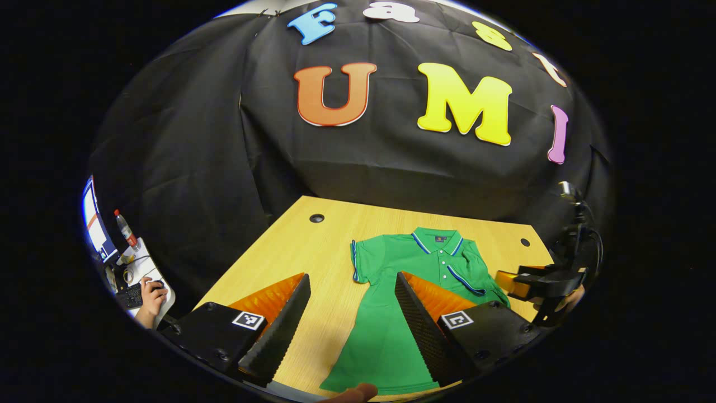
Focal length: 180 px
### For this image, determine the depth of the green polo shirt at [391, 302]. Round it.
From the viewpoint of this photo, the green polo shirt at [391, 302] is 0.33 metres away.

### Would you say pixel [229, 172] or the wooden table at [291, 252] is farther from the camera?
Out of pixel [229, 172] and the wooden table at [291, 252], the one further from the camera is pixel [229, 172].

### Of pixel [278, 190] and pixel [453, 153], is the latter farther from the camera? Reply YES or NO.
NO.

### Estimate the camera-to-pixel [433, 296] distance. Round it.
Pixel [433, 296] appears at a camera distance of 0.10 metres.

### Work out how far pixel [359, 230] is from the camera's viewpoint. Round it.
From the viewpoint of this photo, pixel [359, 230] is 0.58 metres away.

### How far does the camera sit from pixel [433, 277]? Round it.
The z-distance from the camera to pixel [433, 277] is 0.40 metres.

